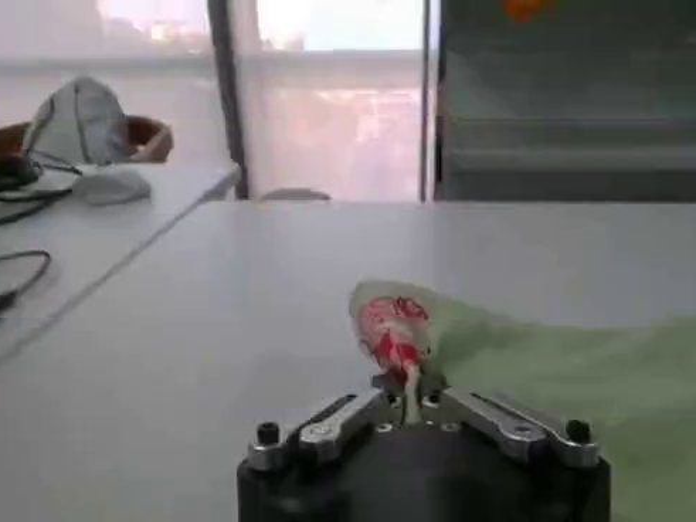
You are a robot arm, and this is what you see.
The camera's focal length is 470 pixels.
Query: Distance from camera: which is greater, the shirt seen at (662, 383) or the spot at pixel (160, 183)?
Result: the spot at pixel (160, 183)
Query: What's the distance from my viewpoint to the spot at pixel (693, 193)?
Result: roughly 139.3 centimetres
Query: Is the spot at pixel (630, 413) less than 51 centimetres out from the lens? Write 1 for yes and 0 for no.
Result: 1
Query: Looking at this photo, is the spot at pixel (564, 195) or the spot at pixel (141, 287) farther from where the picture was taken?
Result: the spot at pixel (564, 195)
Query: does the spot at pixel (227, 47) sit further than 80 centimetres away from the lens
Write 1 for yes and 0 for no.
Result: 1
